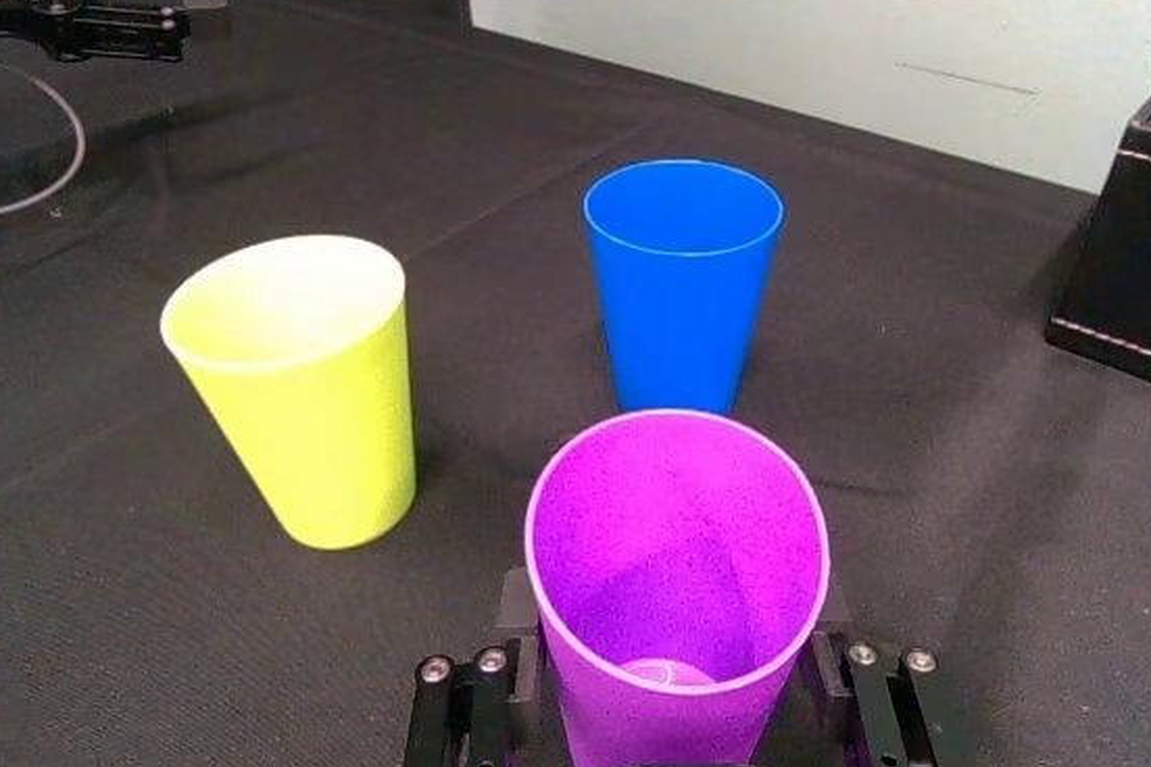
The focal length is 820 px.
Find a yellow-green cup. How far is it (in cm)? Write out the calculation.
Location: (286, 332)
Edges: (279, 241), (296, 539)
Apparent span = √((296 − 279)² + (539 − 241)²) = 298 px
Real span ≈ 9.2 cm
Distance = focal length × real span / apparent span = 820 × 9.2 / 298 = 25.3 cm
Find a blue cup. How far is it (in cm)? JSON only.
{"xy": [684, 232], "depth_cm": 30.2}
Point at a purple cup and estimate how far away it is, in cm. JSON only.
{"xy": [676, 530], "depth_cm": 18.3}
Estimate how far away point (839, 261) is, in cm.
38.6
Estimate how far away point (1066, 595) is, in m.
0.24
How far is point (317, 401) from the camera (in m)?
0.21
